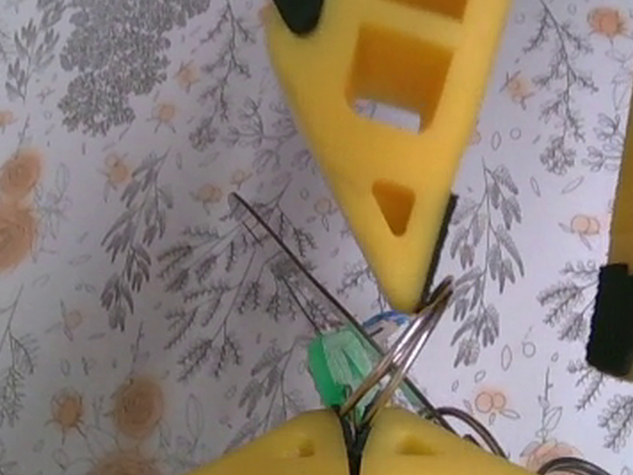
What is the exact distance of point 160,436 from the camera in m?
0.346

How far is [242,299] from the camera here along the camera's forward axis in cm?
36.5

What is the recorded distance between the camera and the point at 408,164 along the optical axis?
0.078m

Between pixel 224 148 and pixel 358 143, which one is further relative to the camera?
pixel 224 148

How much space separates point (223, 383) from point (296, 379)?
1.46 inches

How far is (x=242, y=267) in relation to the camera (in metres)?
0.372

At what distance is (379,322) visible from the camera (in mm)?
336

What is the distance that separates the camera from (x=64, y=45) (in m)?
0.470

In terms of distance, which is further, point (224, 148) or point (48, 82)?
point (48, 82)

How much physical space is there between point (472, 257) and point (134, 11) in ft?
0.945

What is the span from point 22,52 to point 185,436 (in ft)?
0.972

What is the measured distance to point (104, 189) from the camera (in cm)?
41.3

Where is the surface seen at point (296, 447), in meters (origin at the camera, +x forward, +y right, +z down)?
(0.083, -0.002, 0.024)

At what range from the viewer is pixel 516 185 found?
1.168 ft

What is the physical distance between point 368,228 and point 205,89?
0.365 m

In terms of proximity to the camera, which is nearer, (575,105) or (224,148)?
(575,105)

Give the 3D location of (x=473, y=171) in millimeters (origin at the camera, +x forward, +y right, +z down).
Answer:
(364, 84, -35)
